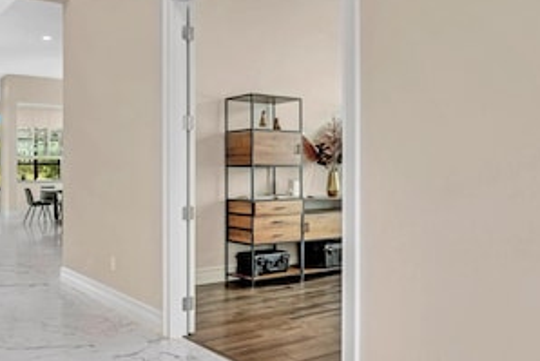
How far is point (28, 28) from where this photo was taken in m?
8.50

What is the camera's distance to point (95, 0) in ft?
15.5

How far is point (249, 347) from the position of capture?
3697mm

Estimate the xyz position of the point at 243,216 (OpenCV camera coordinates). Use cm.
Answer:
(-28, 36, 572)

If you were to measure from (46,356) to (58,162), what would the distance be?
37.1ft

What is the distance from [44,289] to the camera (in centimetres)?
513

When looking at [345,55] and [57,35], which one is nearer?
[345,55]

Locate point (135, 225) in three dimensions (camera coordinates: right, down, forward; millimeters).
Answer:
(-1002, 335, 4204)

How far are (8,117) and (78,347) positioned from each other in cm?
1036

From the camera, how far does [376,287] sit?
2498mm

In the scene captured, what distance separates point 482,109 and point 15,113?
40.6ft

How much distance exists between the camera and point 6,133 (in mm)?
12292

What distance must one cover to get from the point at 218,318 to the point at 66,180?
2.04m

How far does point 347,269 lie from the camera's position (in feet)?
8.58

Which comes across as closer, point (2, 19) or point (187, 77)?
point (187, 77)

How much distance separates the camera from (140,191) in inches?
163

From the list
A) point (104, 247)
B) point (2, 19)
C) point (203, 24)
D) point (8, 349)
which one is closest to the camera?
point (8, 349)

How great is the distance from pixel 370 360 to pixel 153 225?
197cm

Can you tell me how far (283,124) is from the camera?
6518mm

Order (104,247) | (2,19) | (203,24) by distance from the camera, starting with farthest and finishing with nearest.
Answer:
(2,19), (203,24), (104,247)

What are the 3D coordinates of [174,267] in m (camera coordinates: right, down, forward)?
(-0.64, 0.58, 3.83)

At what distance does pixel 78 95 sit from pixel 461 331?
391 centimetres
